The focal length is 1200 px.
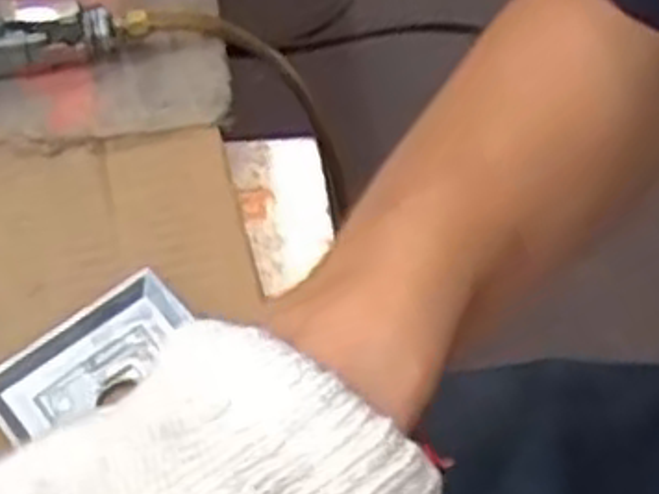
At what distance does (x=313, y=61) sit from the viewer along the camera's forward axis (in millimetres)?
1470

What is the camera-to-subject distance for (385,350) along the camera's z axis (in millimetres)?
281

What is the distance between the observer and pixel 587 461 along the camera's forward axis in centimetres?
51.2

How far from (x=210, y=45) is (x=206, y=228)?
10.5cm

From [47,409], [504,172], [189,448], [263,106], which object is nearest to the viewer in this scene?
[189,448]

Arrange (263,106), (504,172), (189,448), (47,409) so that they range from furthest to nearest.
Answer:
(263,106)
(47,409)
(504,172)
(189,448)

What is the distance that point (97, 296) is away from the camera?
503mm

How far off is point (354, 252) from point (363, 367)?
0.04 metres

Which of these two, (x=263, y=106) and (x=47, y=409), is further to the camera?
(x=263, y=106)

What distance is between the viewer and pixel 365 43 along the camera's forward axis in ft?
4.98

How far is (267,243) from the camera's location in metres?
0.53

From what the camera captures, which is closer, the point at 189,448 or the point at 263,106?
the point at 189,448

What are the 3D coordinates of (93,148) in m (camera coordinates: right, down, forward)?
(-0.109, -0.045, 0.543)

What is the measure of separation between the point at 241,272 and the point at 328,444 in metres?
0.28

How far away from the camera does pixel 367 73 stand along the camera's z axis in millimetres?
1543

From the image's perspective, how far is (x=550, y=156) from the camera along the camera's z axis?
339 millimetres

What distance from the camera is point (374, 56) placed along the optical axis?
1540 mm

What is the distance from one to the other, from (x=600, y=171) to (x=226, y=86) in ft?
0.80

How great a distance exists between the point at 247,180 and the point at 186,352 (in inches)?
10.98

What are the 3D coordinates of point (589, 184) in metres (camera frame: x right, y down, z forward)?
(0.075, -0.019, 0.359)

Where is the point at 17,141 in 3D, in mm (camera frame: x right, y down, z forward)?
(-144, -49, 541)
